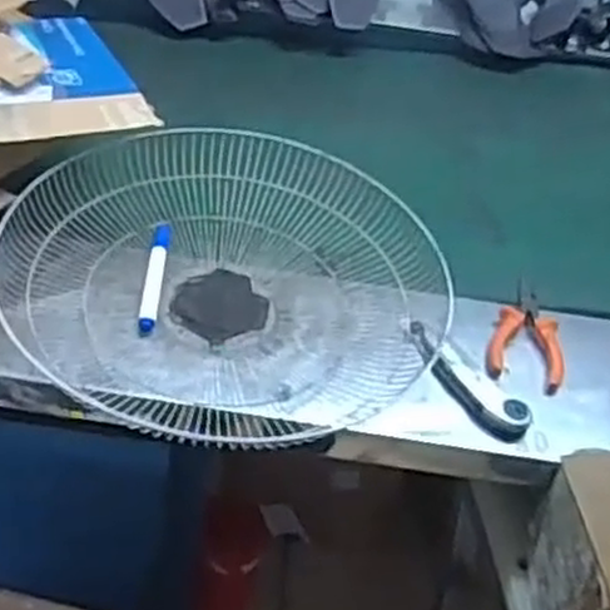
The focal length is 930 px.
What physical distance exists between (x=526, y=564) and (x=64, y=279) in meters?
0.516

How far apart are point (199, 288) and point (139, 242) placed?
0.089m

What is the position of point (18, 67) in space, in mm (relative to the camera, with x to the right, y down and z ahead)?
(-305, -253, 951)

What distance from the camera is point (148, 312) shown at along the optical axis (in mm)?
907

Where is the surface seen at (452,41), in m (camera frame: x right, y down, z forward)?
(0.226, -0.404, 1.436)

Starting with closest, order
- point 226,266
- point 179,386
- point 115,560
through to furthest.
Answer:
point 179,386, point 226,266, point 115,560

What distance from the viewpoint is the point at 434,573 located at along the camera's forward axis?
1.378 metres

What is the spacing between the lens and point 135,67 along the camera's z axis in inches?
50.09

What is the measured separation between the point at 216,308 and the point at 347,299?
0.135 meters

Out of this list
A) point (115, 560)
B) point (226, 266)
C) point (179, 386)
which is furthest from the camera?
point (115, 560)

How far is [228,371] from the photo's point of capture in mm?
892

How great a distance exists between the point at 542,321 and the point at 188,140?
426 millimetres

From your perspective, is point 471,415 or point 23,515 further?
point 23,515

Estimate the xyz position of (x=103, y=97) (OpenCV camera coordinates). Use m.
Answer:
(-0.218, -0.225, 0.981)

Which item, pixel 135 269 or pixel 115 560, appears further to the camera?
pixel 115 560

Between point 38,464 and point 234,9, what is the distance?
71.5cm

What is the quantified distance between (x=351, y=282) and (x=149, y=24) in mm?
608

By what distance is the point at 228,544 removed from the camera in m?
1.538

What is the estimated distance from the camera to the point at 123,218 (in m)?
0.987

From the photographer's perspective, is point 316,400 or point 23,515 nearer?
point 316,400

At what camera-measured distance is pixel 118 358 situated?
2.842ft

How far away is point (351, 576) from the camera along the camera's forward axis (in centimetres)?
146.8

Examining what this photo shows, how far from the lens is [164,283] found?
93.8 cm
